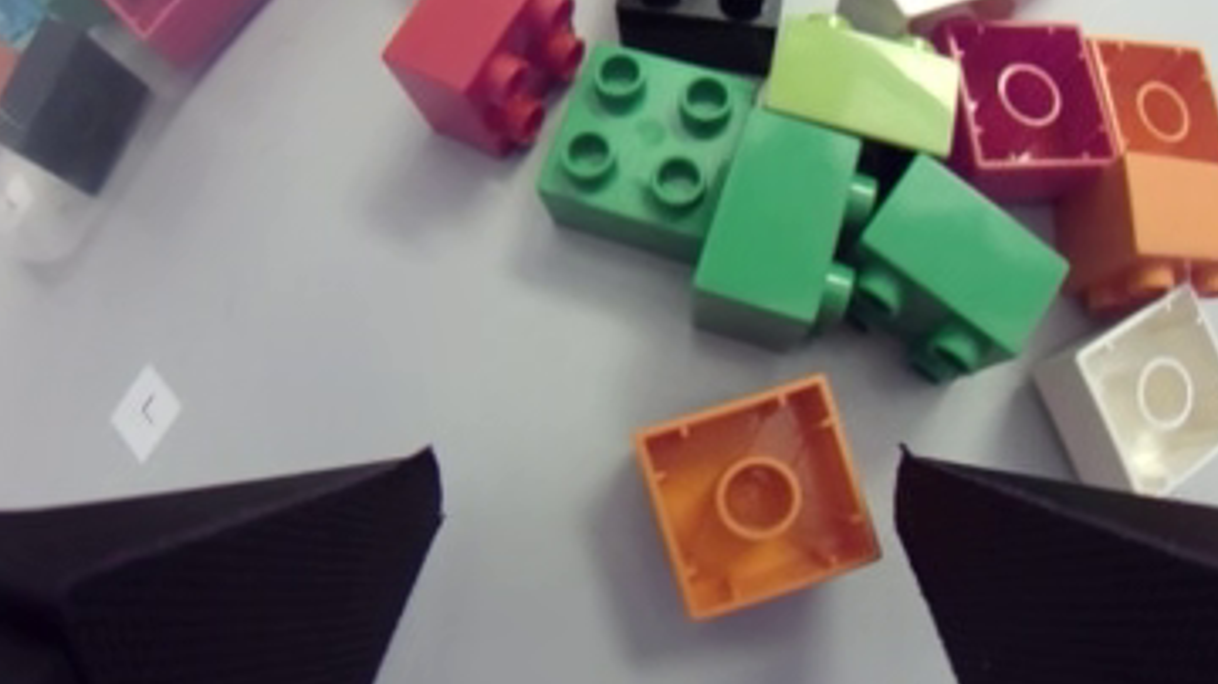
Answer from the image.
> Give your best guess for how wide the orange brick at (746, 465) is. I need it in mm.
32
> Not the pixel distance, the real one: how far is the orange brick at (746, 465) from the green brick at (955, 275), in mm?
44
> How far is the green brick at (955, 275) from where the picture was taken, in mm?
113
